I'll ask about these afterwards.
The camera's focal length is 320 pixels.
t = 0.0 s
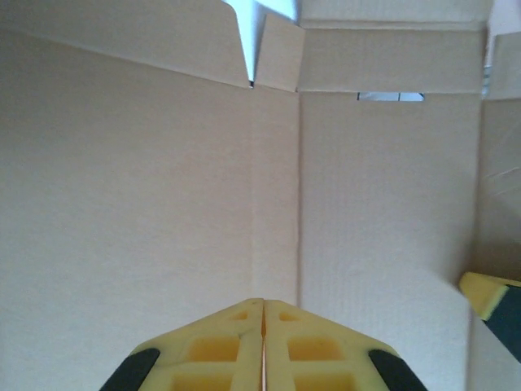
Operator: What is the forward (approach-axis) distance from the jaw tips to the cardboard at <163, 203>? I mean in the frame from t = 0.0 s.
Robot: 0.102 m
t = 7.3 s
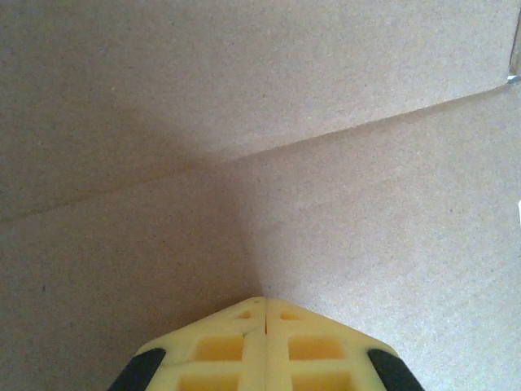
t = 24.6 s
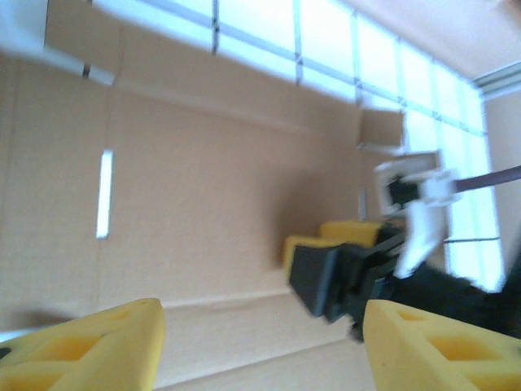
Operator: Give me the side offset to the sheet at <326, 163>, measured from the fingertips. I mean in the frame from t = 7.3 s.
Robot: right by 0.020 m
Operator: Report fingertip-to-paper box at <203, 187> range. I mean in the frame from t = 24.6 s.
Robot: 0.176 m
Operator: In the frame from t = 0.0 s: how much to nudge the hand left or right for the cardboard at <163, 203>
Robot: left by 0.059 m
